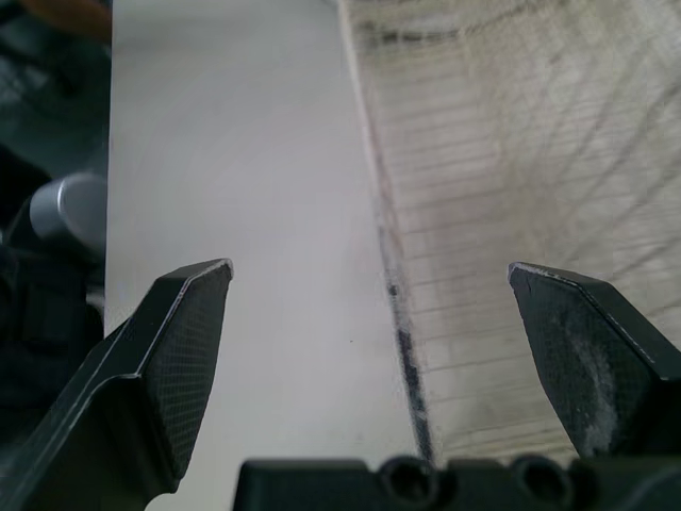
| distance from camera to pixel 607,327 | 7cm |
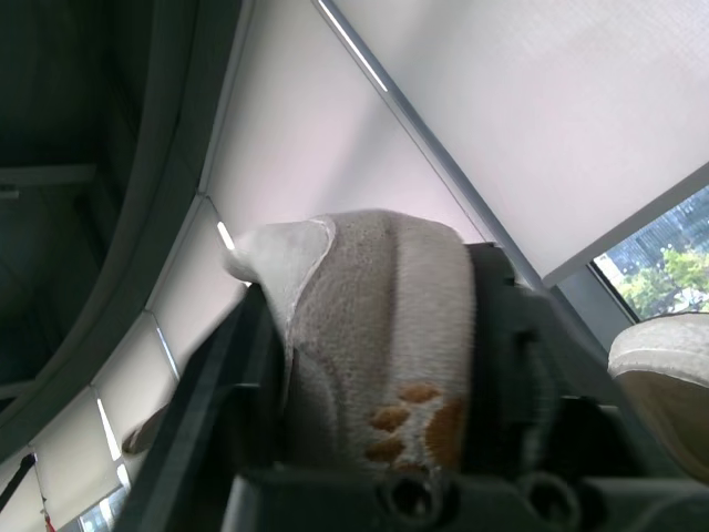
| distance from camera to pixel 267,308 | 7cm |
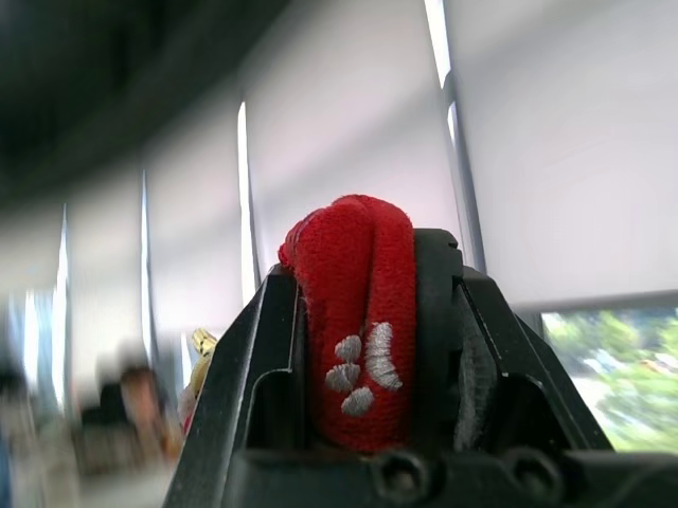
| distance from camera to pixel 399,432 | 7cm |
